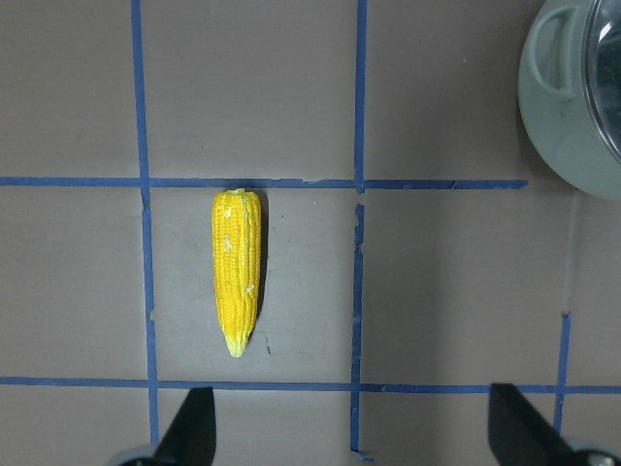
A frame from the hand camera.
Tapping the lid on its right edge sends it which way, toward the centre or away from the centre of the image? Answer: Toward the centre
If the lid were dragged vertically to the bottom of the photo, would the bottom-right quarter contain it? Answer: Yes
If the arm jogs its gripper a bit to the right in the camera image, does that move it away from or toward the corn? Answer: Away from
